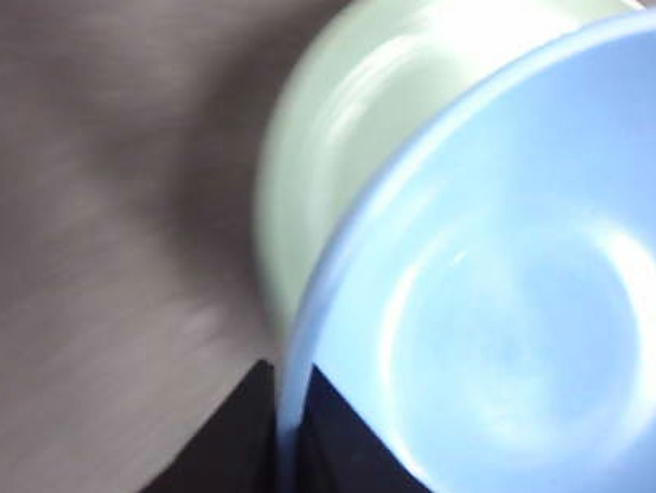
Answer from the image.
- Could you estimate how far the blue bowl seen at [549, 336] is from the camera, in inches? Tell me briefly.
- The blue bowl seen at [549, 336] is at a depth of 6.6 in.
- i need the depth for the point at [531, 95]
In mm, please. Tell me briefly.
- The range from the camera to the point at [531, 95] is 130 mm.
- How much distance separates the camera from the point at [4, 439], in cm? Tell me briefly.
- From the viewpoint of this photo, the point at [4, 439] is 23.3 cm away.
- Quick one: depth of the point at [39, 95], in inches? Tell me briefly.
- From the lens, the point at [39, 95] is about 9.8 in away.
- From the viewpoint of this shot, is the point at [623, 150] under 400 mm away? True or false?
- true
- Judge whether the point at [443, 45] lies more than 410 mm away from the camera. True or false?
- false
